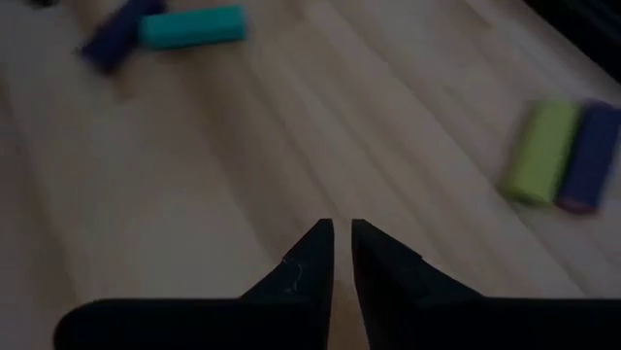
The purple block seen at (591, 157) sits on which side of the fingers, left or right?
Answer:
Right
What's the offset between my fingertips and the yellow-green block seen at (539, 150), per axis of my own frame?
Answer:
0.130 m to the right, 0.004 m up, 0.091 m forward
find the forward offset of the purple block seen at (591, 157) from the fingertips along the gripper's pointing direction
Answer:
Approx. 0.087 m
